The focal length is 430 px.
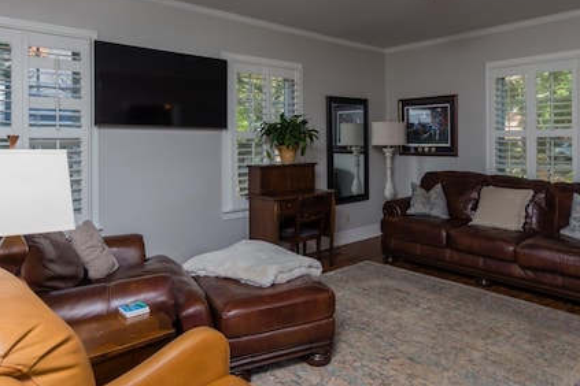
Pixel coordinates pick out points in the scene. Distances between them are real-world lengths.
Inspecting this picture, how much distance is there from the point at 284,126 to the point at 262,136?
1.01 feet

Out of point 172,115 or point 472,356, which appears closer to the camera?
point 472,356

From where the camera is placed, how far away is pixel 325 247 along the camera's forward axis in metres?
5.35

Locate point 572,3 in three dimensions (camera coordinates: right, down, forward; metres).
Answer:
(2.71, -1.82, 3.77)

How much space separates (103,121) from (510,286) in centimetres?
386

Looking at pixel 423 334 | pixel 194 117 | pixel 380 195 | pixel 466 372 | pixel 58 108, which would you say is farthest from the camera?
pixel 380 195

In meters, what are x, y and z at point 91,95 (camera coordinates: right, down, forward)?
(-1.63, -0.82, 3.65)

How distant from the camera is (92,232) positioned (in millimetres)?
3063

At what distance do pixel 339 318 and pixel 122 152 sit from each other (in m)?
2.30

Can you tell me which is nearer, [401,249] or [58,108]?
[58,108]

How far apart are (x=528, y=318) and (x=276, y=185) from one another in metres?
2.54

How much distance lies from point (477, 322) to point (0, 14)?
417cm

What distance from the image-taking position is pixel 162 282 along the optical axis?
2.21 meters

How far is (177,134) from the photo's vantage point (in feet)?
13.6

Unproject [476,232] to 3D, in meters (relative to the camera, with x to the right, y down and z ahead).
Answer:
(1.77, 0.37, 3.95)

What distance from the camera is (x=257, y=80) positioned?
464 centimetres

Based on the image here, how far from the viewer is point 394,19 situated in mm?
4423

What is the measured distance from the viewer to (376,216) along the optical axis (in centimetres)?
599

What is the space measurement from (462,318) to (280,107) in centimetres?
291

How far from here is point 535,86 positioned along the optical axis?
14.5 ft

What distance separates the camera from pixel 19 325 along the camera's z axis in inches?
30.4

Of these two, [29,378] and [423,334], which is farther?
[423,334]

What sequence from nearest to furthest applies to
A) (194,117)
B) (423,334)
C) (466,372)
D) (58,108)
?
(466,372), (423,334), (58,108), (194,117)
